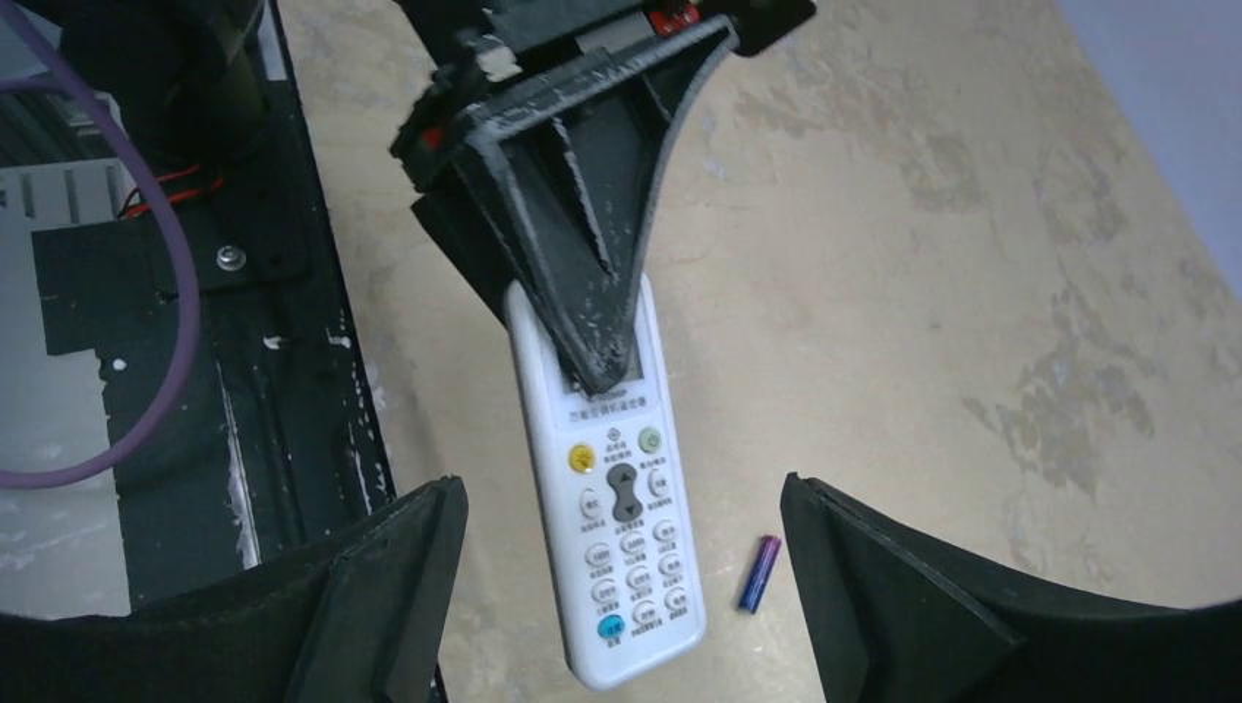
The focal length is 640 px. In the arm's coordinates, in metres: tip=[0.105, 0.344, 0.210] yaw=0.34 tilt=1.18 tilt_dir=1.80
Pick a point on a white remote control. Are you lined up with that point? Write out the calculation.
White remote control: pixel (605, 457)
Spot straight below the gripper: (584, 501)
Error right in the picture ~ 0.006 m
Error up in the picture ~ 0.013 m
Picture right, in the arm's axes = (cos(yaw), sin(yaw)) = (cos(0.34), sin(0.34)) = (0.943, 0.333)
Picture up, in the arm's axes = (-sin(yaw), cos(yaw)) = (-0.333, 0.943)
Move = error right * picture right + error up * picture up = 0.006 * (0.943, 0.333) + 0.013 * (-0.333, 0.943) = (0.001, 0.014) m
New position = tip + move = (0.105, 0.344) + (0.001, 0.014) = (0.106, 0.358) m
Distance to move = sqrt(0.001**2 + 0.014**2) = 0.014 m
Lined up (within 0.02 m)? 0.014 < 0.02, so yes
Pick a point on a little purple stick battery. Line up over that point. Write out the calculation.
Little purple stick battery: pixel (769, 545)
Spot straight below the gripper: (584, 501)
Error right in the picture ~ 0.132 m
Error up in the picture ~ -0.002 m
Picture right, in the arm's axes = (cos(yaw), sin(yaw)) = (cos(0.34), sin(0.34)) = (0.943, 0.333)
Picture up, in the arm's axes = (-sin(yaw), cos(yaw)) = (-0.333, 0.943)
Move = error right * picture right + error up * picture up = 0.132 * (0.943, 0.333) + (-0.002) * (-0.333, 0.943) = (0.125, 0.042) m
New position = tip + move = (0.105, 0.344) + (0.125, 0.042) = (0.230, 0.386) m
Distance to move = sqrt(0.125**2 + 0.042**2) = 0.132 m
Lined up already (within 0.02 m)? 0.132 >= 0.02, so no
